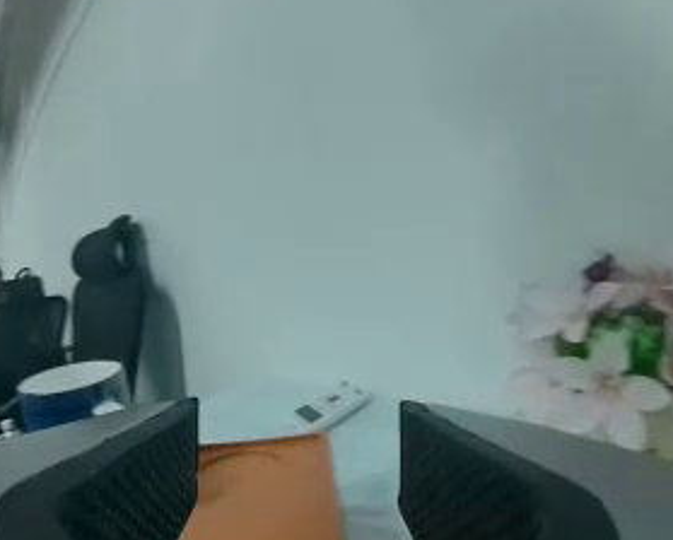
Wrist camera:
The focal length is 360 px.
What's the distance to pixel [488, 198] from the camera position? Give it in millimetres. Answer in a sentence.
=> The distance between the lens and pixel [488, 198] is 387 mm.
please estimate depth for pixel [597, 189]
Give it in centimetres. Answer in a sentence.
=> The distance between the lens and pixel [597, 189] is 32 cm.
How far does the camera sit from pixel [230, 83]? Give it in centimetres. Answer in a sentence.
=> The range from the camera to pixel [230, 83] is 61 cm.
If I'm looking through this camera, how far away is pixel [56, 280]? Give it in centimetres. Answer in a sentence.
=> Pixel [56, 280] appears at a camera distance of 169 cm.
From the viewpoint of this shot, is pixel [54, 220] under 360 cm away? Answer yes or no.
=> yes
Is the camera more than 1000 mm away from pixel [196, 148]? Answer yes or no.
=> no
